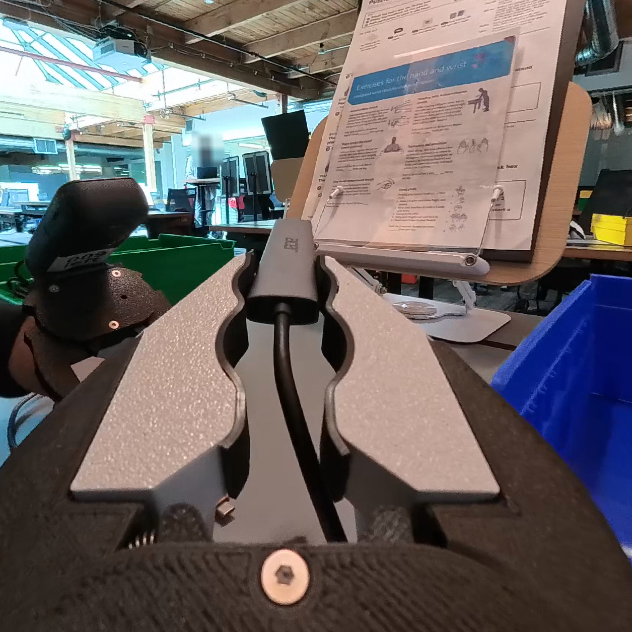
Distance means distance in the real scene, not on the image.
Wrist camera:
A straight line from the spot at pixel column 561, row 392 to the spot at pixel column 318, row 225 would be 36 centimetres long.
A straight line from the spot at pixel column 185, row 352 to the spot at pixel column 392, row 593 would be 6 centimetres long.
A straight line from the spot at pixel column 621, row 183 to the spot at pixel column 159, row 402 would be 301 centimetres long.
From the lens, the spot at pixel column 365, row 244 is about 50 centimetres away.
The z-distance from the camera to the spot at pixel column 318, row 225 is 53 centimetres.
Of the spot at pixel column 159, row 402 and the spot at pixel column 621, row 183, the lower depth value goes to the spot at pixel column 159, row 402.
